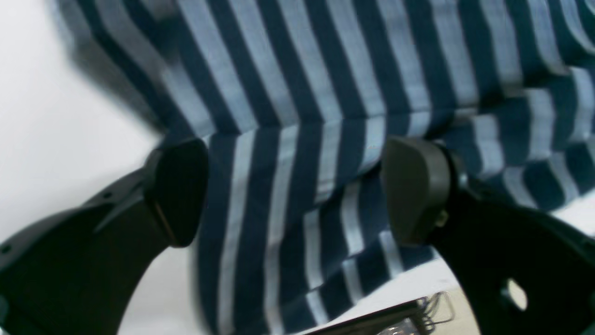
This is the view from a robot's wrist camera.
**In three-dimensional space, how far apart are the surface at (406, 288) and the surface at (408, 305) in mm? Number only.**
385

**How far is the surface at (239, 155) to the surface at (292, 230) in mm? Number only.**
70

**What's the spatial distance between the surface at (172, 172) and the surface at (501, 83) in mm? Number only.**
205

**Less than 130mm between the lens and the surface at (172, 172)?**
Yes

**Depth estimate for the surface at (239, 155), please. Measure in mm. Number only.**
179

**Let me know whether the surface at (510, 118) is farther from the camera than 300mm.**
No

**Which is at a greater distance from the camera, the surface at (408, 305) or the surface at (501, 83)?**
surface at (408, 305)

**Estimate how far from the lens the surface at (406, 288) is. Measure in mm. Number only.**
196

